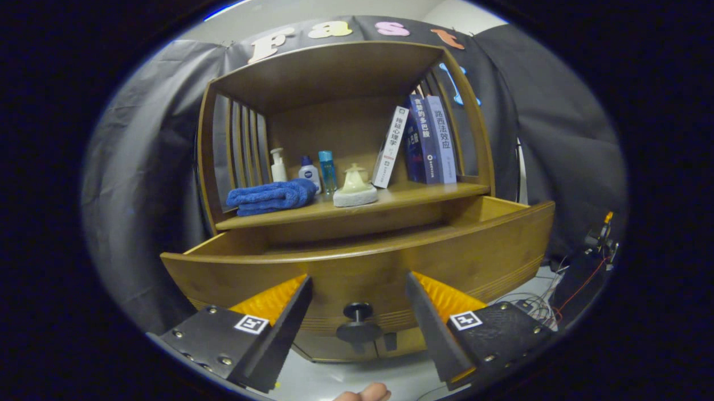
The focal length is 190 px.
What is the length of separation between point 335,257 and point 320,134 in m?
0.570

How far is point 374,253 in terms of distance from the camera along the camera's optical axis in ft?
0.468

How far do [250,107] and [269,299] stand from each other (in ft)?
2.034

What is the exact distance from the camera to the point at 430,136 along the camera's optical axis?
1.313 ft

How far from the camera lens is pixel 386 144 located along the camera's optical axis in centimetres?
45.5

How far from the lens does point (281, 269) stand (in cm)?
14.3

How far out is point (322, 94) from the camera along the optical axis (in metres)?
0.505

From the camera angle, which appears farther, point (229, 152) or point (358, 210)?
point (229, 152)

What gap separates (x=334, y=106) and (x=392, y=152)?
33.2 centimetres

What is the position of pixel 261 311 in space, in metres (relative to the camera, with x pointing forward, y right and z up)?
(0.078, -0.056, -0.073)

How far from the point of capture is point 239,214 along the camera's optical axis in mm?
341

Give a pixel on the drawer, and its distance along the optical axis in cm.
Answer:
(355, 268), 14.4 cm

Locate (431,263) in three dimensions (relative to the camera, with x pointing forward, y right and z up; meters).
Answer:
(0.147, 0.066, -0.064)

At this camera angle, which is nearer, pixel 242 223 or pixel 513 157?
pixel 242 223

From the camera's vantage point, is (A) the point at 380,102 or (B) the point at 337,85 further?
(A) the point at 380,102

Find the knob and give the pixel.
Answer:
(358,323)

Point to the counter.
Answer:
(445,191)

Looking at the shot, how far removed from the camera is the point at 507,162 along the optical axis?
720 mm

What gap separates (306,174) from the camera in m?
0.552

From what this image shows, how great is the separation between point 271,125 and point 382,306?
0.705m
